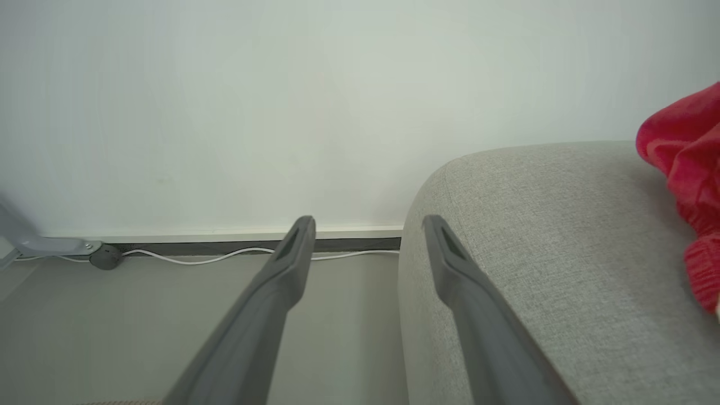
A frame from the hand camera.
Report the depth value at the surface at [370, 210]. Approximately 21.7 in
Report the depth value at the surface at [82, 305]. Approximately 20.4 in
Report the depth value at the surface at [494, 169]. Approximately 10.2 in
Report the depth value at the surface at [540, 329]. Approximately 5.7 in
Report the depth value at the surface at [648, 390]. Approximately 4.3 in
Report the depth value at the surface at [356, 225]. Approximately 22.6 in
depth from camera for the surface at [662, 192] Approximately 7.4 in
